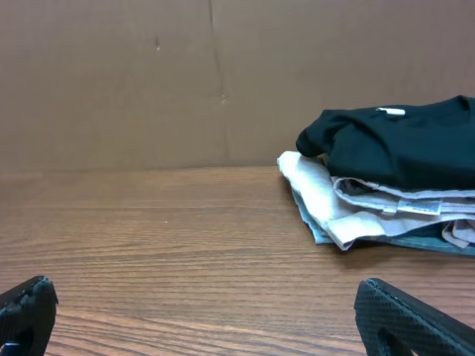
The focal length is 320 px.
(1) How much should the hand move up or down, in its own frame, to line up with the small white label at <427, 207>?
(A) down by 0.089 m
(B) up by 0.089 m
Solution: (A)
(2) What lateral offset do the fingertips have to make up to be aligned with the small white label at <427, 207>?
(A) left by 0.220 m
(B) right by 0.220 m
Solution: (B)
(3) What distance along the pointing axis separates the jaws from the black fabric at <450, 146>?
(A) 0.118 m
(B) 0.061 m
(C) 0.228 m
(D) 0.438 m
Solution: (C)
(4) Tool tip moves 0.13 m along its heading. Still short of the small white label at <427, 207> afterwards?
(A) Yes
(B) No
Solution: (A)
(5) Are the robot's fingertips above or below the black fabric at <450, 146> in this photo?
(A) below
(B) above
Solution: (A)
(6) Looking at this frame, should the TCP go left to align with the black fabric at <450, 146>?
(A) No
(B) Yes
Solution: (A)
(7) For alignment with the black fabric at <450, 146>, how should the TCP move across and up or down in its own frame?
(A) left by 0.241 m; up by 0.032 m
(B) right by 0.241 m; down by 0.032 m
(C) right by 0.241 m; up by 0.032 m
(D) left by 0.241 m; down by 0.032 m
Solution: (B)
